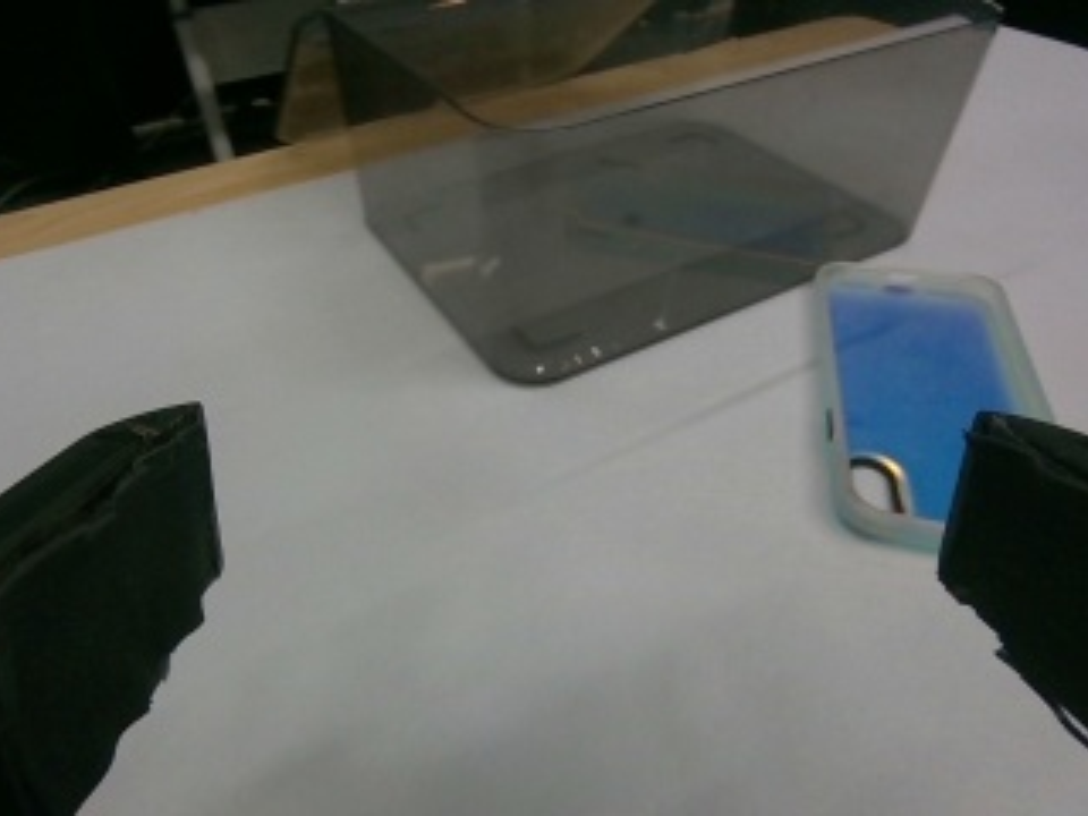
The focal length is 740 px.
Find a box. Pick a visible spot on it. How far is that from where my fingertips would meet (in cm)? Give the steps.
Where the fingertips would meet: pixel (573, 458), depth: about 11.4 cm
Box: pixel (634, 154), depth: about 22.9 cm
Forward = object depth - fingertip depth = 22.9 - 11.4 = 11.5 cm
Right of the fingertips: about 2.9 cm
Down from the fingertips: about -8.7 cm
Distance = sqrt(forward^2 + right^2 + down^2) = sqrt(11.5^2 + 2.9^2 + (-8.7)^2) = 14.7 cm
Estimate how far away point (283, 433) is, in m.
0.264
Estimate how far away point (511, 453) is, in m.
0.254
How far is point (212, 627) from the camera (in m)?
0.209
